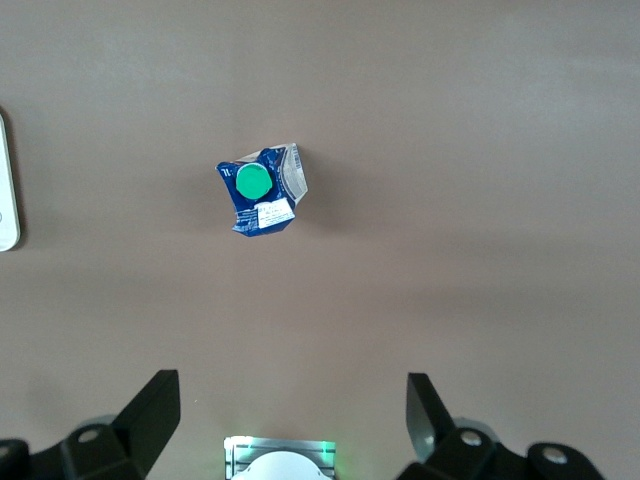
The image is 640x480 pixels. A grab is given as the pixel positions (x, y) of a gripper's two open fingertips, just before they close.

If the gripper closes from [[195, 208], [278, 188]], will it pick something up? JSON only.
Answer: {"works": false, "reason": "finger_hits_object"}

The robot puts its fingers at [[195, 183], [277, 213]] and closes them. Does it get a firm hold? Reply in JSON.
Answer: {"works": false, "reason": "finger_hits_object"}

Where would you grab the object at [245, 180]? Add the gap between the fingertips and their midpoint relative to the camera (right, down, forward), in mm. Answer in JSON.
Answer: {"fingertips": [[227, 201], [297, 182]], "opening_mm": 75, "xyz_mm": [-61, -50, 392]}

